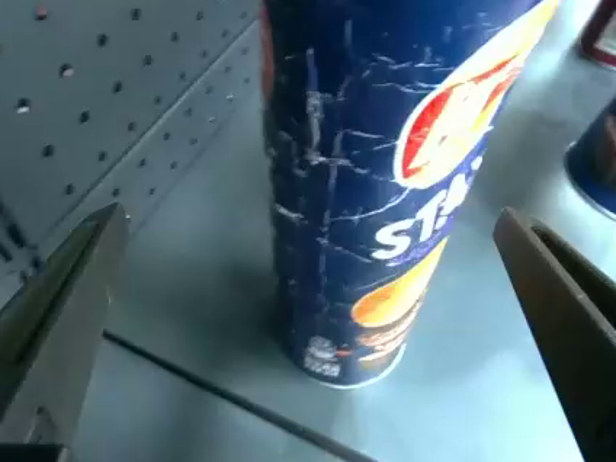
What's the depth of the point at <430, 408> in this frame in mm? 223
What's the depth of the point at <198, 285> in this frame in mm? 257
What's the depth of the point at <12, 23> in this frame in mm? 168
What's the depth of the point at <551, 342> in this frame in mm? 104
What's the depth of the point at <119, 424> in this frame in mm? 211
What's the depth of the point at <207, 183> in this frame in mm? 303
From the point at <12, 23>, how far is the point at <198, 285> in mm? 146
